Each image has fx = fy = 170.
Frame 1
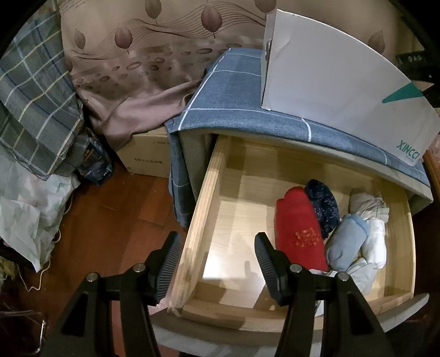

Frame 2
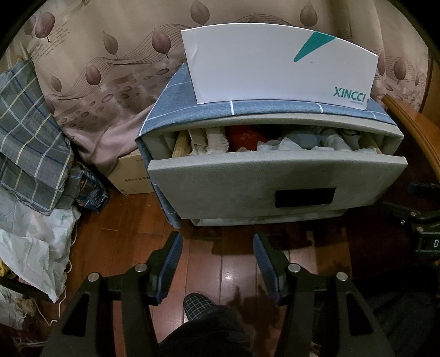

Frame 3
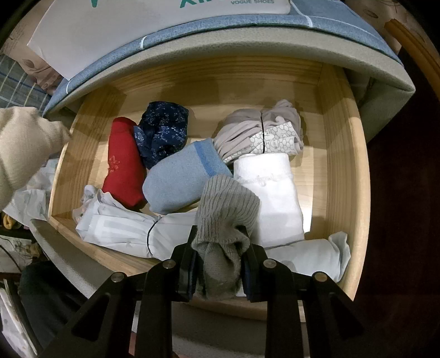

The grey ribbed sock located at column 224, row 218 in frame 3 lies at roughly 0.105 m from the camera.
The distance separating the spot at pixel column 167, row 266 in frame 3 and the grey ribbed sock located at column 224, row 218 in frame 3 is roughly 0.046 m.
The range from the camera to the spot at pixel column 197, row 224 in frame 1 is 0.177 m.
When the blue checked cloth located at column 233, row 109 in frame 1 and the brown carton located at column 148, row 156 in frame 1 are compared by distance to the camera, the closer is the blue checked cloth.
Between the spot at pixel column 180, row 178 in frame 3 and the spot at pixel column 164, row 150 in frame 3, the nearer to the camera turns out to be the spot at pixel column 180, row 178 in frame 3.
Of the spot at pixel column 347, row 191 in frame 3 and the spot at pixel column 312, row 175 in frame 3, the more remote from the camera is the spot at pixel column 312, row 175 in frame 3.
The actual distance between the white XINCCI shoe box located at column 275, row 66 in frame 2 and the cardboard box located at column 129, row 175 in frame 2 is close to 0.638 m.
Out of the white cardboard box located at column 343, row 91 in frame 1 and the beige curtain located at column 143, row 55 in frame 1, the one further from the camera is the beige curtain.
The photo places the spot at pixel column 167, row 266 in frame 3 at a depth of 0.075 m.
